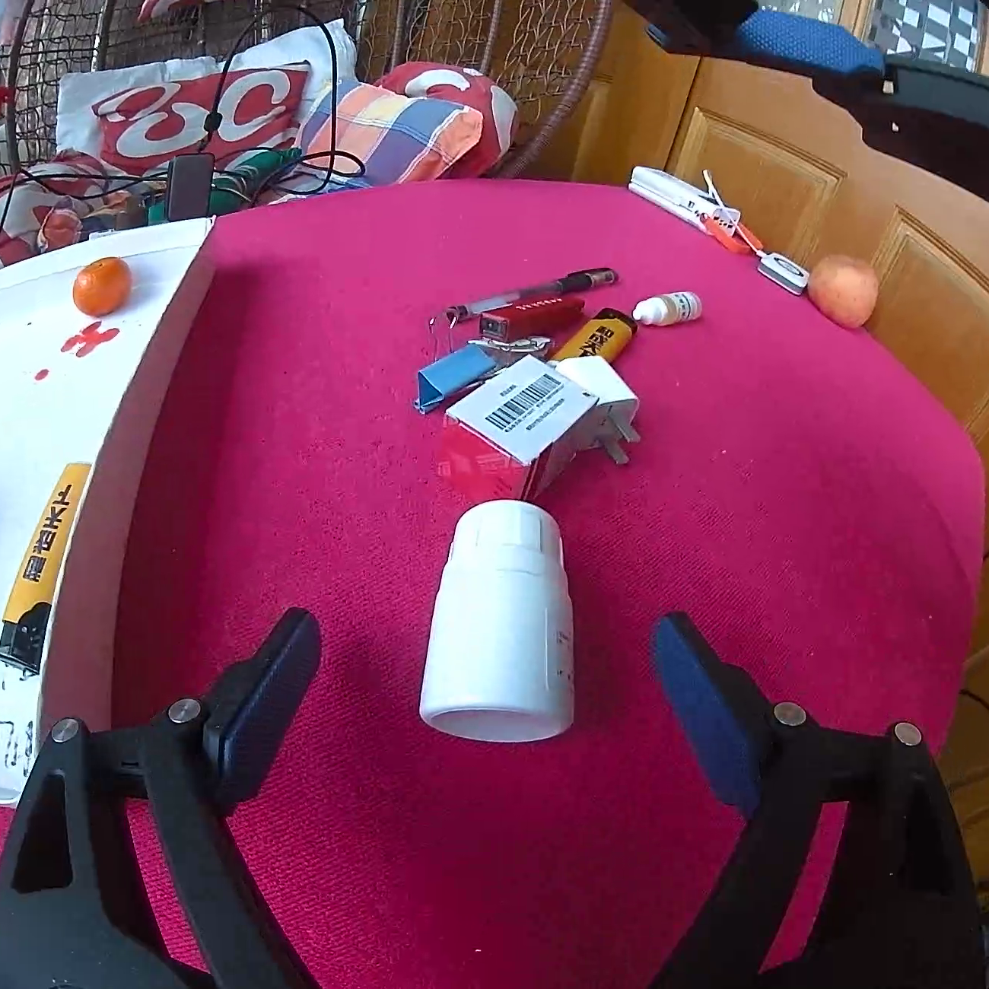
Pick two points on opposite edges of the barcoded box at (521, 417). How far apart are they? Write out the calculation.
Real span ≈ 5.4 cm
Edge pixels: (466, 494), (555, 371)
Span in pixels = √((555 − 466)² + (494 − 371)²) = 152 px
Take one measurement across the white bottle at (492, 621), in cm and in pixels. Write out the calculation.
Real span ≈ 3.4 cm
Edge pixels: (431, 621), (573, 621)
Span in pixels = 573 − 431 = 142 px
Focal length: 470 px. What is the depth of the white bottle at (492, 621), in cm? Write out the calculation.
Depth = focal length × real span ÷ span in pixels = 470 × 3.4 ÷ 142 = 11.3 cm
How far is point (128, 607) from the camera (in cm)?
11.4
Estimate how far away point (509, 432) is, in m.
0.142
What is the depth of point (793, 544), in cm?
17.8
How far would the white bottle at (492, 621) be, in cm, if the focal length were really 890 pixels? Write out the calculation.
Depth = focal length × real span ÷ span in pixels = 890 × 3.4 ÷ 142 = 21.3 cm
